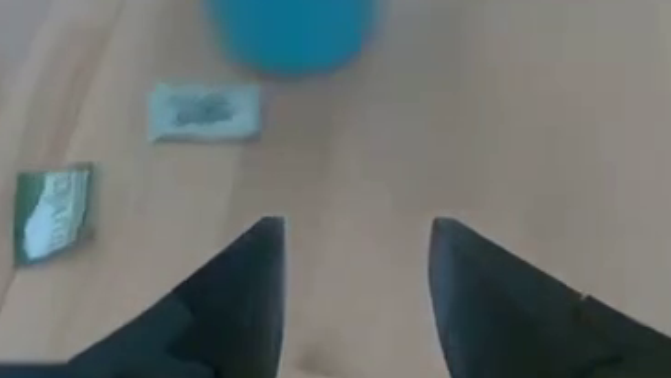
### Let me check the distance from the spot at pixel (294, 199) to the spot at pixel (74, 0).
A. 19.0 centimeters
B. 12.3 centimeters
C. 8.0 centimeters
A. 19.0 centimeters

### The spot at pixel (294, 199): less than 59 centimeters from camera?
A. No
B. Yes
B. Yes

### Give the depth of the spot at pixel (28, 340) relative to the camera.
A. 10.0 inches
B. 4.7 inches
A. 10.0 inches

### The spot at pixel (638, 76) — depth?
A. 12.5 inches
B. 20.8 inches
A. 12.5 inches

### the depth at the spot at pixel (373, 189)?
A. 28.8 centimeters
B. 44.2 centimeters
A. 28.8 centimeters

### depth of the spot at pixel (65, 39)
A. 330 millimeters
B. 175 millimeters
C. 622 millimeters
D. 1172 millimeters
A. 330 millimeters

